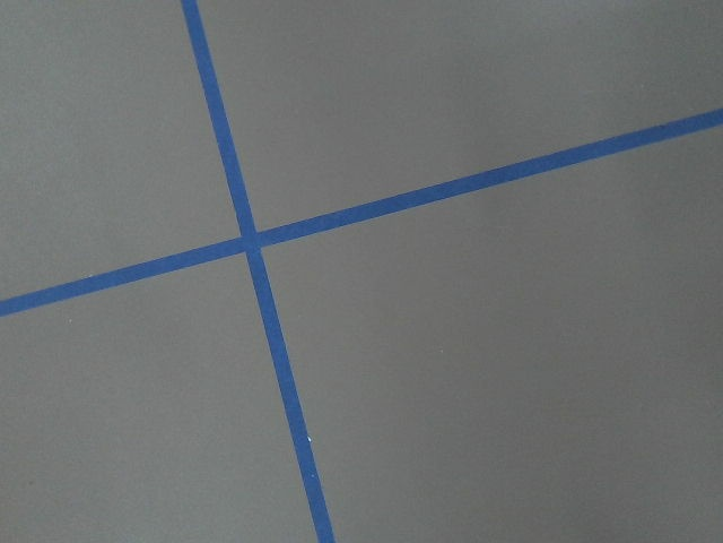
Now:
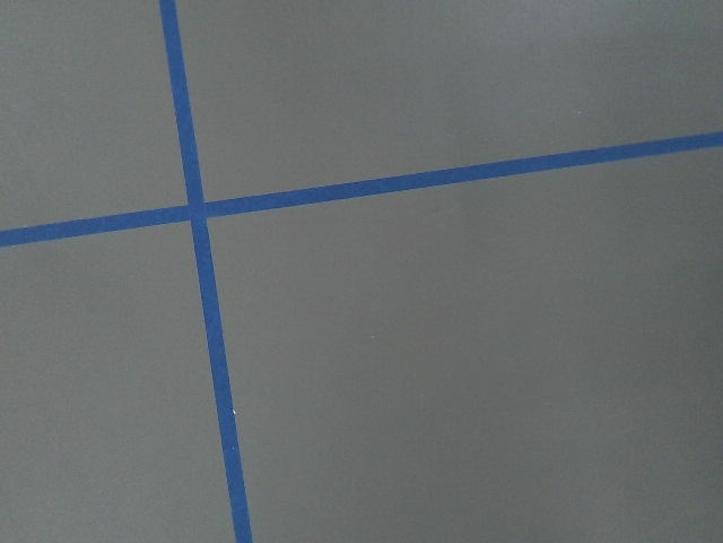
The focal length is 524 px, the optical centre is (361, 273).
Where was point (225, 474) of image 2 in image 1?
[307, 501]
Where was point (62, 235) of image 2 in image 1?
[125, 281]
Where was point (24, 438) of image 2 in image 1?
[112, 481]
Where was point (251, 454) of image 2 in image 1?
[330, 479]
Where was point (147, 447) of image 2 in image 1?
[228, 480]
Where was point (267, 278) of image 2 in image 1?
[327, 302]
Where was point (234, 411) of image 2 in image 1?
[309, 438]
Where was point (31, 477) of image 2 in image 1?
[122, 518]
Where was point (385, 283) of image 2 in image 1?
[448, 293]
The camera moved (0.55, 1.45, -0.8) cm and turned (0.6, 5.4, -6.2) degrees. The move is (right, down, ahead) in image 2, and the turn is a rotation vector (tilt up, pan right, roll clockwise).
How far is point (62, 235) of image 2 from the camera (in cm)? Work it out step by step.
Match in image 1: (125, 281)
Lens distortion: small
Corrected for the turn = (125, 281) rotated by (-0.6, -5.4, 6.2) degrees = (63, 257)
Parallax in y = 257 − 235 = 22 px
Pixels from centre = 257 − 273 = -16 px
Depth = (focal length × move down − pixels from centre × move ahead) / parallax = (524 × 1.45 − (-16) × (-0.8)) / 22 = (759.8 − 12.8) / 22 = 747 / 22 = 34.0 cm
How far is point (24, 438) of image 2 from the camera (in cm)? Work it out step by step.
Match in image 1: (112, 481)
Lens distortion: small
Corrected for the turn = (112, 481) rotated by (-0.6, -5.4, 6.2) degrees = (24, 466)
Parallax in y = 466 − 438 = 28 px
Pixels from centre = 466 − 273 = 193 px
Depth = (focal length × move down − pixels from centre × move ahead) / parallax = (524 × 1.45 − 193 × (-0.8)) / 28 = (759.8 − (-154.4)) / 28 = 914.2 / 28 = 32.6 cm
